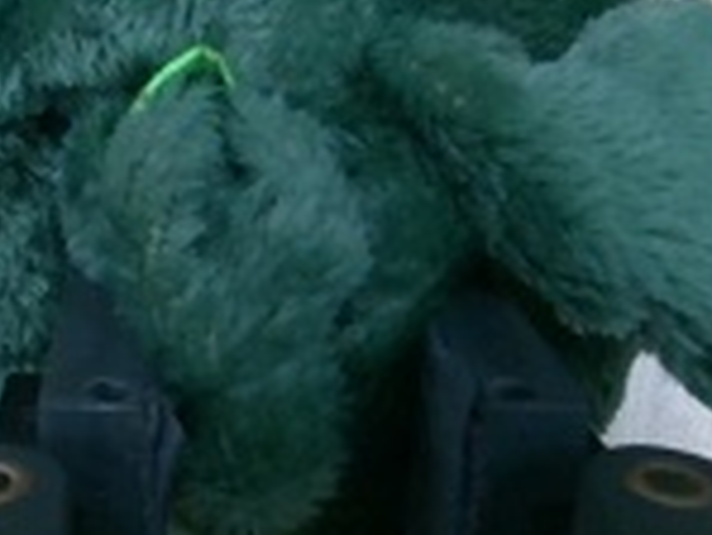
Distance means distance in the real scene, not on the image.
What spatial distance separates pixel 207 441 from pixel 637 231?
3.6cm

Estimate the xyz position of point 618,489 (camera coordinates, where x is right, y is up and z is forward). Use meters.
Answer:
(0.017, -0.015, 0.074)

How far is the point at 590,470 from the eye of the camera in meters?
0.08

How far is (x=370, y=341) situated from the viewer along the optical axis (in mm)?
87

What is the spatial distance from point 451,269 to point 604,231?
1.4 centimetres

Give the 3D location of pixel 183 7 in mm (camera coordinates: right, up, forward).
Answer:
(-15, 23, 91)

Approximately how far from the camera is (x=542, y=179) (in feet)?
0.27

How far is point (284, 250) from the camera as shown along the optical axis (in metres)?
0.08

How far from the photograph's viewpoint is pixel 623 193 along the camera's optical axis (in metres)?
0.08

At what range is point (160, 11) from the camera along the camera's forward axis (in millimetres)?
91

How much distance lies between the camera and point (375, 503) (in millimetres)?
90

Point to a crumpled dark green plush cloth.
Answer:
(274, 169)

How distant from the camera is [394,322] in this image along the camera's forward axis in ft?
0.29
